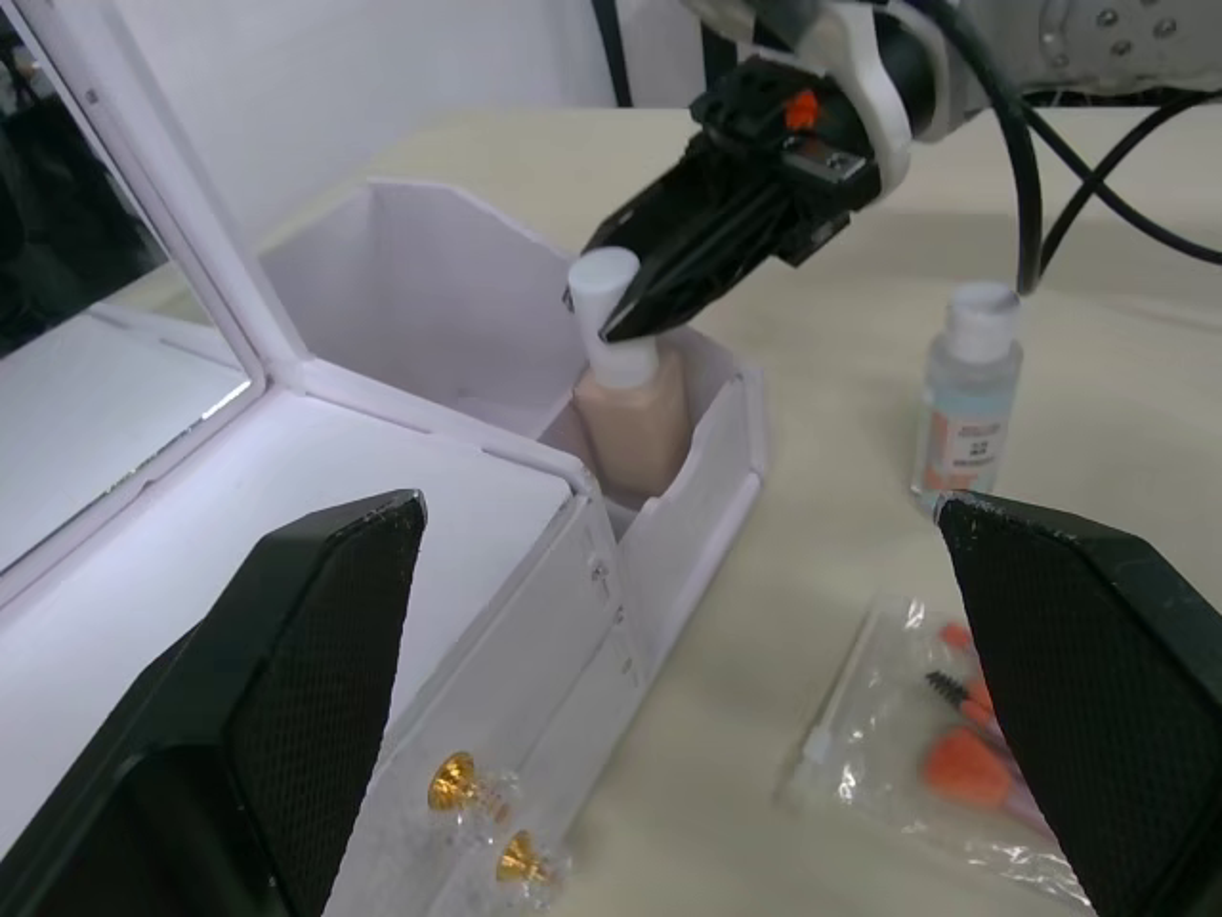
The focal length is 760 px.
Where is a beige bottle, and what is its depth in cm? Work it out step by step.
Pixel: (615, 394)
Edges: (578, 380), (682, 366)
Size in pixels = √((682 - 578)² + (380 - 366)²) = 105 px
True size ≈ 4.1 cm
Distance = focal length × true size / size in pixels = 760 × 4.1 / 105 = 29.7 cm
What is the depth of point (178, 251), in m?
0.23
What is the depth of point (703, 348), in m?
0.31
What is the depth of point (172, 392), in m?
0.26
